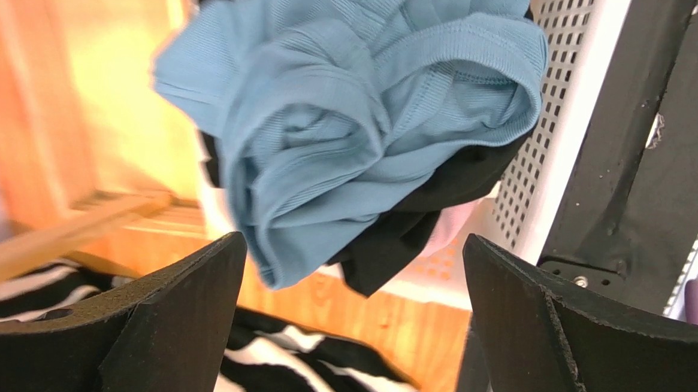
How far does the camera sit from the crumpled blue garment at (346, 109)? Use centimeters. Around 18.9 cm.
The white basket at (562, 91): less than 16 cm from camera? no
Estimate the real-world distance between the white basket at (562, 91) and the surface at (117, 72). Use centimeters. I get 45.4 cm.
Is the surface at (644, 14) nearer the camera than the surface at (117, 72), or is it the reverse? The surface at (644, 14), by the look of it.
